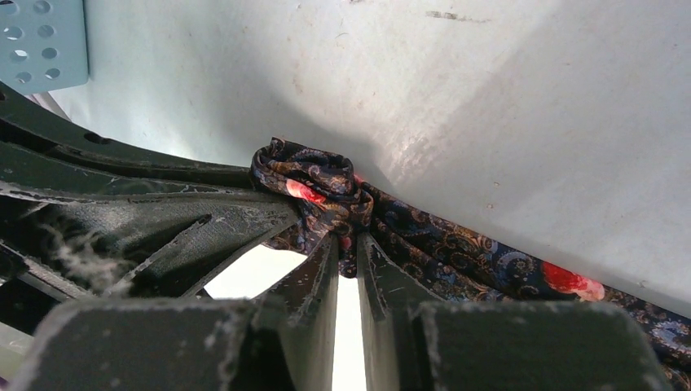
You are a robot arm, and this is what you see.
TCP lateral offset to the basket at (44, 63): 192 millimeters to the left.
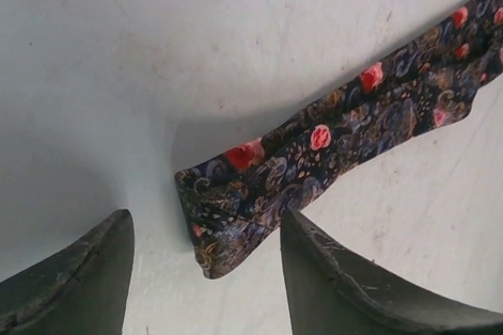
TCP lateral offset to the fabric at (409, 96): 107 millimeters to the right.
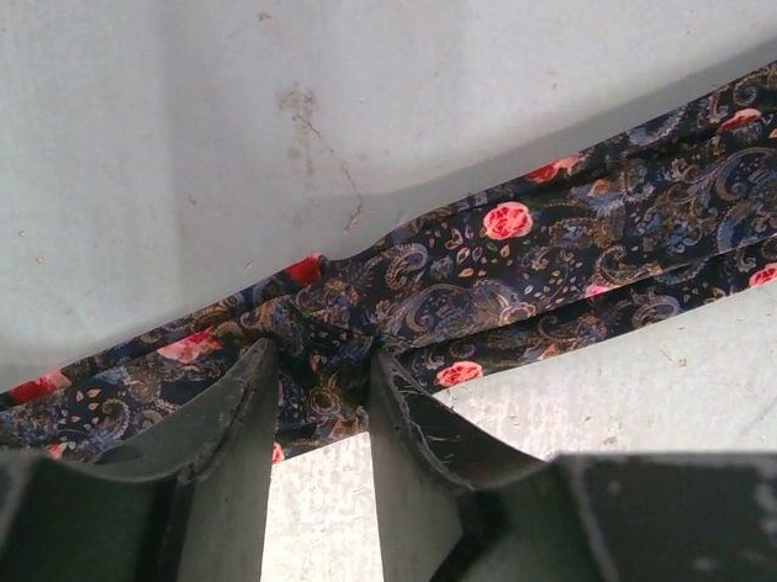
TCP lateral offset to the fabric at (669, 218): 94 millimeters to the right.
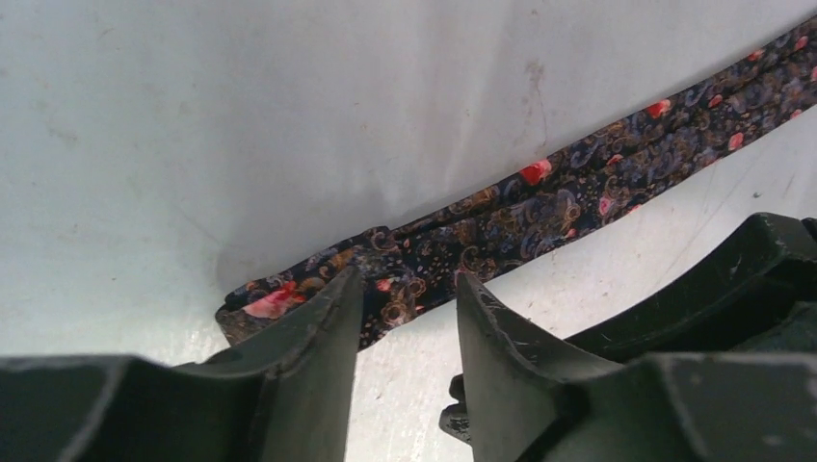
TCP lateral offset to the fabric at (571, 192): 80 millimeters to the right.
